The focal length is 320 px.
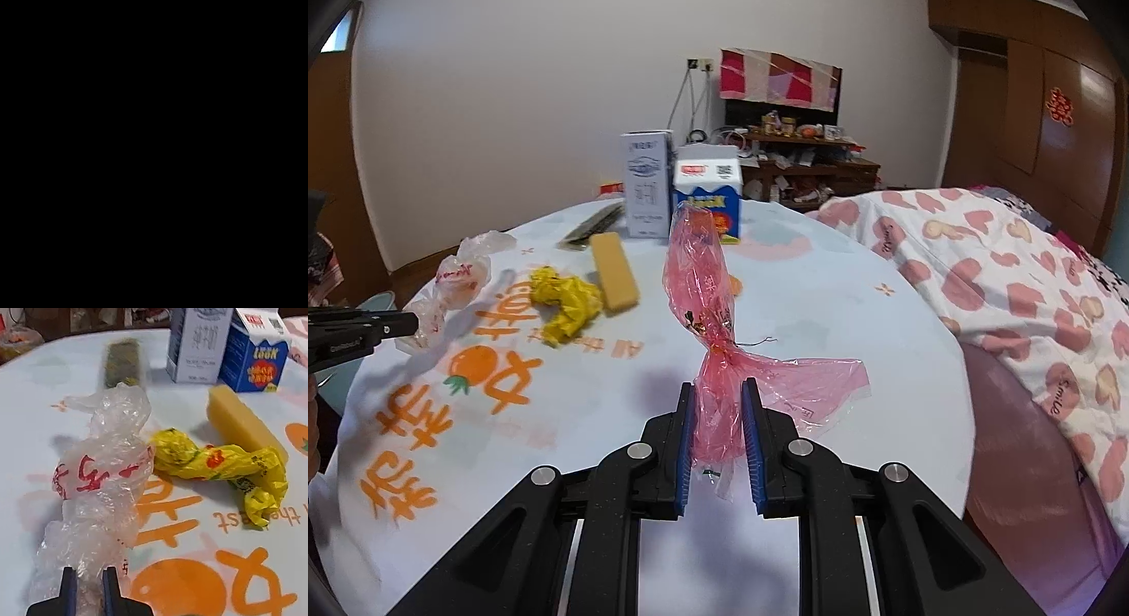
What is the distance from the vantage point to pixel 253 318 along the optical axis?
32.7cm

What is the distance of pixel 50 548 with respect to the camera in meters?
0.124

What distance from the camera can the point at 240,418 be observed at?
0.858ft

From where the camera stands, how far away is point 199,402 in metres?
0.331

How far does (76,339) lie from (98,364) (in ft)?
0.275

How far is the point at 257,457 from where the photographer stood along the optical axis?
0.216m

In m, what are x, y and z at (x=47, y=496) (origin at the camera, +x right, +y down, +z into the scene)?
(-0.072, 0.023, 0.206)

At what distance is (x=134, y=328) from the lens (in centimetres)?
197.6

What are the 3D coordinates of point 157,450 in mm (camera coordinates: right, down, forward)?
(2, -9, 239)

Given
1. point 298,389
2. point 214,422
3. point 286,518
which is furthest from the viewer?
point 298,389

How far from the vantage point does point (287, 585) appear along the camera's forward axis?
0.187 meters

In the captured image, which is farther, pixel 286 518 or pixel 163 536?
pixel 286 518

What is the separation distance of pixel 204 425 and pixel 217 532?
12.1 cm

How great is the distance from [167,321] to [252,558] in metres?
2.221

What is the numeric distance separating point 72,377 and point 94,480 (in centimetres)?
21.8

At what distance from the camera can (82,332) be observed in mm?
1732

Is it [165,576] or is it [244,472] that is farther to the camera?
[244,472]

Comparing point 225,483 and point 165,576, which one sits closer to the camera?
point 165,576

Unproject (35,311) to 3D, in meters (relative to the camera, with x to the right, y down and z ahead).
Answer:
(-0.674, -0.953, 1.685)

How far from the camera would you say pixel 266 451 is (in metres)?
0.221

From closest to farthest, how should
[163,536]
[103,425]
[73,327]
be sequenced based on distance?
1. [103,425]
2. [163,536]
3. [73,327]

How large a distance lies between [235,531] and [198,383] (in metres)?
0.206

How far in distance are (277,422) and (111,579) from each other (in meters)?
0.284
